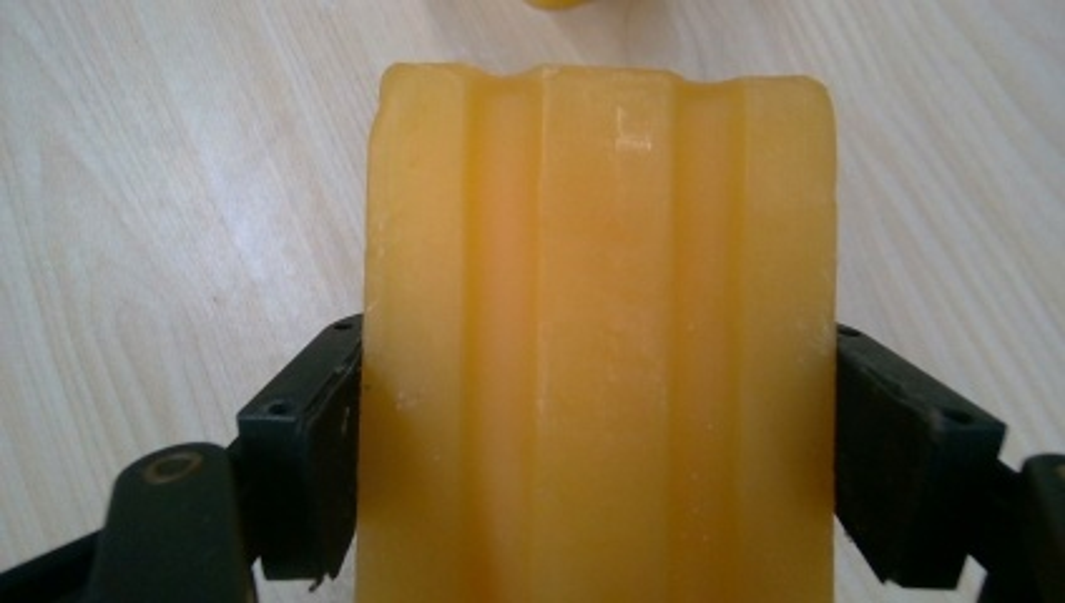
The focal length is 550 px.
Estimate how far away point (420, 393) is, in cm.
7.7
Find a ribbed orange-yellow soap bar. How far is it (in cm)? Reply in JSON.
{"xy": [601, 360], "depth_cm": 7.5}
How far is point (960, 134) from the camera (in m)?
0.173
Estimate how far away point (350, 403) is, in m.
0.077
